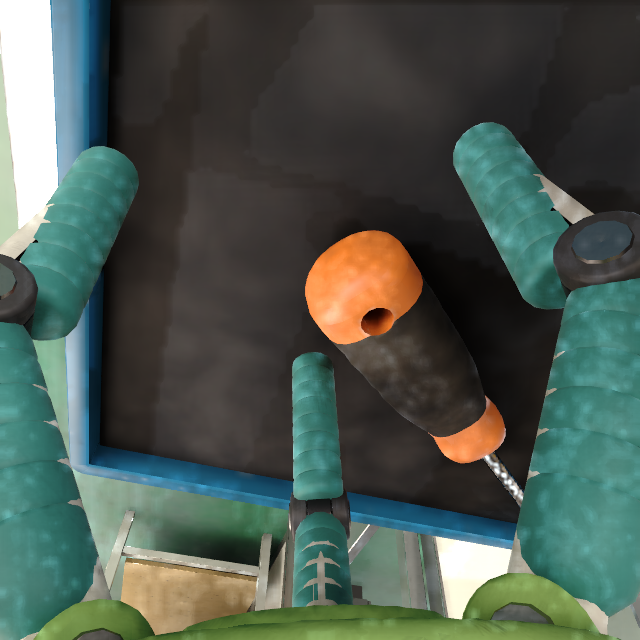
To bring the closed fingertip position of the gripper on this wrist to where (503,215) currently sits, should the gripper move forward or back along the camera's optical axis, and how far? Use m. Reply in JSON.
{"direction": "back", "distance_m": 0.039}

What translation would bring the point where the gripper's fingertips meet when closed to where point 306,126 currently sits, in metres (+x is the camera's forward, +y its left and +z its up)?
(-0.001, -0.001, 0.034)

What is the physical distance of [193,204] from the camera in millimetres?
143

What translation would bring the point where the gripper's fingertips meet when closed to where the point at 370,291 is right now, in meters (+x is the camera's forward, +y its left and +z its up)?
(-0.004, -0.017, -0.009)

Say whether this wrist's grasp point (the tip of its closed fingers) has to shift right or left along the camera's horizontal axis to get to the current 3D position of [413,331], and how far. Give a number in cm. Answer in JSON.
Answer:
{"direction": "right", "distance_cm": 3.0}

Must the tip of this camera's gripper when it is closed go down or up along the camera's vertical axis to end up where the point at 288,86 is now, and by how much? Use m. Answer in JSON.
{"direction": "up", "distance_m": 0.041}

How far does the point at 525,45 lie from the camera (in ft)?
0.376

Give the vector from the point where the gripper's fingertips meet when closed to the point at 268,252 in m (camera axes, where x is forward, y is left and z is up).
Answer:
(0.024, 0.012, 0.005)

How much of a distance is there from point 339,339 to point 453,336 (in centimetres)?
3.6

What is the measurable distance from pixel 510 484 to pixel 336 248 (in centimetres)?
14.1

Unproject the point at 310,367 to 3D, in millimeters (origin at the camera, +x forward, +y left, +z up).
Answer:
(158, 3, -15)

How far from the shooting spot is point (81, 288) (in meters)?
0.085

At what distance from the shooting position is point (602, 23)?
11.2cm

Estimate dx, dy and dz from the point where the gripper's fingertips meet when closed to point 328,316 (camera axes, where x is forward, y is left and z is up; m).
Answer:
(0.000, -0.007, -0.015)

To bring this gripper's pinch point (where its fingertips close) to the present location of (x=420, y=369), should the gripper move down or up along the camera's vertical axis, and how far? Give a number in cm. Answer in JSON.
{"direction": "down", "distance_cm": 3.1}

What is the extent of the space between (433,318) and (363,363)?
0.023 m

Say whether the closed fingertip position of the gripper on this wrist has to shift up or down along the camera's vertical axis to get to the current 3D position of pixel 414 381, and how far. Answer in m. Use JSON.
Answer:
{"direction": "down", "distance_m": 0.035}

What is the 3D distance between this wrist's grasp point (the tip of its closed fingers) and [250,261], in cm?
3.2

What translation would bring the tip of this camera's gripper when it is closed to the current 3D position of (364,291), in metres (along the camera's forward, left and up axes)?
(-0.004, -0.016, -0.009)

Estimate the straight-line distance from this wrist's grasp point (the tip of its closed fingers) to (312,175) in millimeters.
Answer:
25
